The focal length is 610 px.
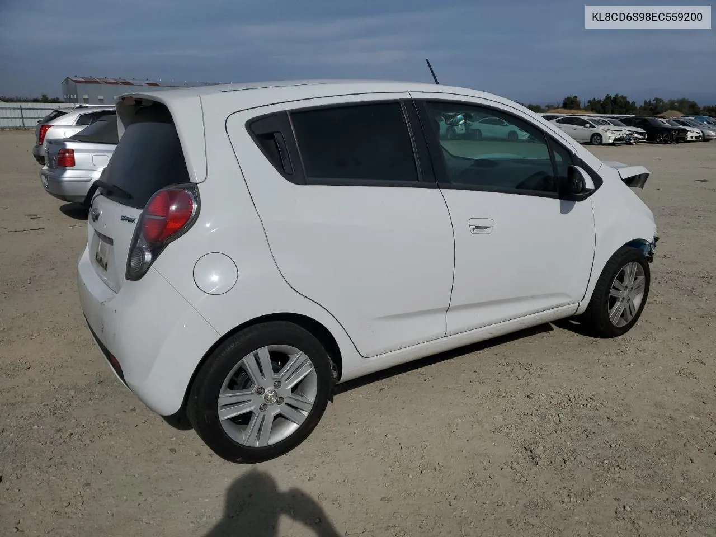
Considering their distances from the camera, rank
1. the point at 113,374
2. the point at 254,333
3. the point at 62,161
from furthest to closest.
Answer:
the point at 62,161 > the point at 113,374 > the point at 254,333

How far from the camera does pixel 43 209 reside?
10.1 m

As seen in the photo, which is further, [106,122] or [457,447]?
[106,122]

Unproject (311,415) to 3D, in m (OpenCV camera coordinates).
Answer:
(-0.24, 0.77, 3.16)

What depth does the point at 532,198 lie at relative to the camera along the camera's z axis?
12.5ft

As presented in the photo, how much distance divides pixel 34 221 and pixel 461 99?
7.66m

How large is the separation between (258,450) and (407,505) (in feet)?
2.58

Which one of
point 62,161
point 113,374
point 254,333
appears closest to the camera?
point 254,333

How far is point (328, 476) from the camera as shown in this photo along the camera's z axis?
2984mm

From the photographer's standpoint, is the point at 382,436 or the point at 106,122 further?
the point at 106,122

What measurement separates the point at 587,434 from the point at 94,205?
3043 millimetres

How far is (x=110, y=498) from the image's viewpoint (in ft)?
9.24

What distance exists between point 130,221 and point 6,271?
4241 millimetres

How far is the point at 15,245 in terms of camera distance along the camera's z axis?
746cm

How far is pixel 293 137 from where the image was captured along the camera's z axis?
3016 mm

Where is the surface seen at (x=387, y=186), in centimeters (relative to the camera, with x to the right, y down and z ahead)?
(16, -44, 324)

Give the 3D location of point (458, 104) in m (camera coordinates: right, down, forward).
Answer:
(0.61, -0.99, 3.65)

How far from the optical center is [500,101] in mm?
3887

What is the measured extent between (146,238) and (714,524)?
2809 mm

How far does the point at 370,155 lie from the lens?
10.7 feet

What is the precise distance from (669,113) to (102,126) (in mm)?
66105

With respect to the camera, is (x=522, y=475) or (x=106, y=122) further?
(x=106, y=122)

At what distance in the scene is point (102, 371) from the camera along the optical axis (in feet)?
13.3
